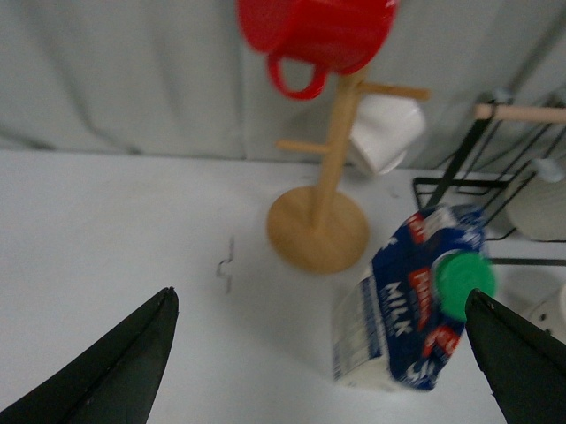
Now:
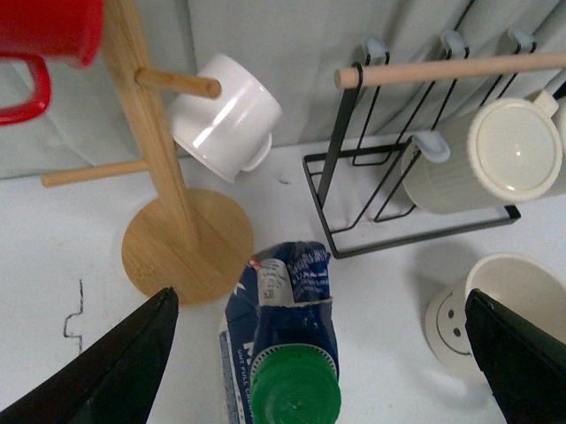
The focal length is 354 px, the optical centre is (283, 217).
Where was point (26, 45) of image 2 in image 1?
[336, 58]
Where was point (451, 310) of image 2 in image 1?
[543, 314]
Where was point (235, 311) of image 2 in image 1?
[383, 260]
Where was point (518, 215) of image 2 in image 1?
out of view
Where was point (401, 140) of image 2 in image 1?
[502, 179]
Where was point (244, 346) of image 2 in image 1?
[386, 287]
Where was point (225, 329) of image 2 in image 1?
[368, 276]
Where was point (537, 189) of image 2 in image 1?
out of view
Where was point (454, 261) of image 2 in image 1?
[542, 286]
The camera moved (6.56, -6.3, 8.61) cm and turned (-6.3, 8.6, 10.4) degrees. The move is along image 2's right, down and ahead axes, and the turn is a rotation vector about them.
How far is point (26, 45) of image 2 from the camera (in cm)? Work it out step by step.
In image 1: (336, 58)
Lens distortion: small
Without the rotation = (336, 58) rotated by (6.3, -8.6, -10.4) degrees = (250, 7)
Parallax in x = 250 - 26 = 224 px
Pixels from centre = 250 - 283 = -33 px
Depth = (focal length * move right - pixels from centre * move ahead) / parallax = (354 * 6.56 - (-33) * 8.61) / 224 = (2322.24 - (-284.13)) / 224 = 2606.37 / 224 = 11.6 cm
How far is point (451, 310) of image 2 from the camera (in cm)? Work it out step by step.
In image 1: (543, 314)
Lens distortion: small
Without the rotation = (543, 314) rotated by (6.3, -8.6, -10.4) degrees = (474, 228)
Parallax in y = 228 - 310 = -82 px
Pixels from centre = 228 - 217 = 11 px
Depth = (focal length * move down - pixels from centre * move ahead) / parallax = (354 * (-6.3) - 11 * 8.61) / (-82) = (-2230.2 - 94.71) / (-82) = -2324.91 / (-82) = 28.4 cm
